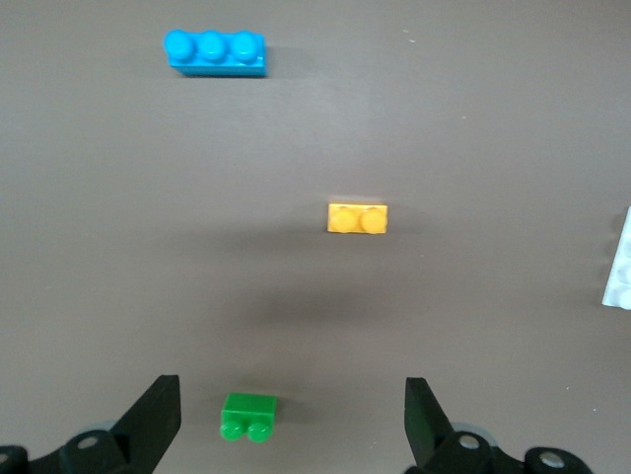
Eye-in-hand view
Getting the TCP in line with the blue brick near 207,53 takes 9.8 centimeters to the left and 22.6 centimeters up.
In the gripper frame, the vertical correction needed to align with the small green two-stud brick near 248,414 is 17.2 centimeters down.
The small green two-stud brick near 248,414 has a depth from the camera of 46.0 centimeters.
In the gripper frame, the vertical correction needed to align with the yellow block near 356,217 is 6.5 centimeters up.
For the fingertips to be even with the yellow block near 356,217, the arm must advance 25.6 centimeters.
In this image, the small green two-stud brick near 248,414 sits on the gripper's left.
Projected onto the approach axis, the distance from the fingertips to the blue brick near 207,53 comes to 22.7 centimeters.
